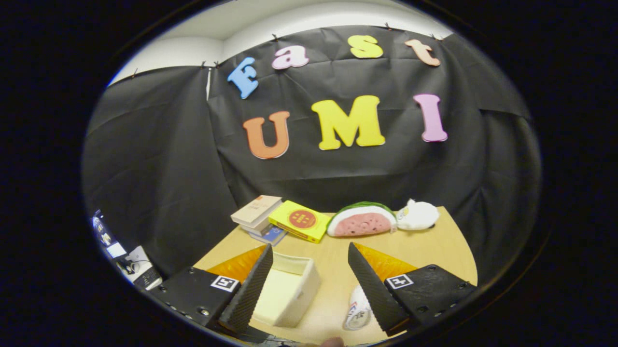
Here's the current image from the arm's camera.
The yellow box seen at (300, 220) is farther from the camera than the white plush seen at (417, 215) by 157 mm.
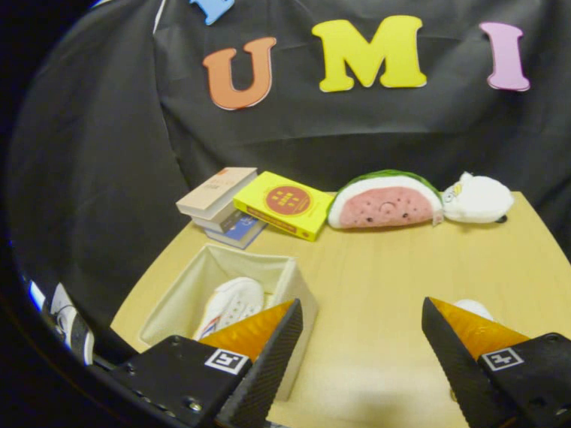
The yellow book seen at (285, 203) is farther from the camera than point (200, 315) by 245 mm.
